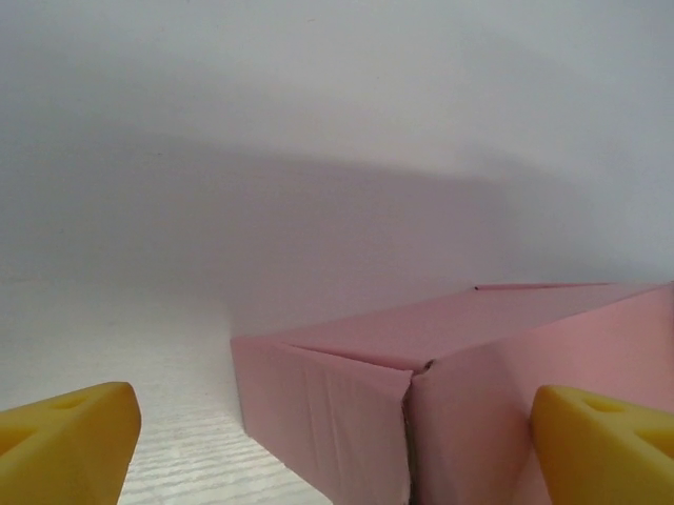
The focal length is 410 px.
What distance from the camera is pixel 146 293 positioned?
149 mm

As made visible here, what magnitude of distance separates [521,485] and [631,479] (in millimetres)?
30

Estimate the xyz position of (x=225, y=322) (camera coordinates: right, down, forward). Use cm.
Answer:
(-4.3, 2.8, 16.6)

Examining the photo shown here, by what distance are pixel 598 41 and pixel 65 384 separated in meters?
0.449

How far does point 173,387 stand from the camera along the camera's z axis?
154 millimetres

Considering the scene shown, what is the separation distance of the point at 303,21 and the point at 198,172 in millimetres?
89

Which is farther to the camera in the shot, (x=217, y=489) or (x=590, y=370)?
(x=217, y=489)

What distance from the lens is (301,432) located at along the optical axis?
0.381ft

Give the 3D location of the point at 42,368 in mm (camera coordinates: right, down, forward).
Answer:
(-94, 37, 131)

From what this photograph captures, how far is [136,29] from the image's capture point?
5.85 inches

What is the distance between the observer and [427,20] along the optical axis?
0.768 feet

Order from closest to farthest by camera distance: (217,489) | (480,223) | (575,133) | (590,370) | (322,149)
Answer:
(590,370)
(217,489)
(322,149)
(480,223)
(575,133)

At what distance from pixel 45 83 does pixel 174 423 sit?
12.6 cm

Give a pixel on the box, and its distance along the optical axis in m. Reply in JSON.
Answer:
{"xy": [421, 390], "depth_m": 0.077}

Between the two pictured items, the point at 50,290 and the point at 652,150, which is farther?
the point at 652,150

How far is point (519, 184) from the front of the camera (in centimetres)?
28.4

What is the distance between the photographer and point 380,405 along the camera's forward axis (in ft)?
0.264

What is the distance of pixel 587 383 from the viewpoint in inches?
4.32
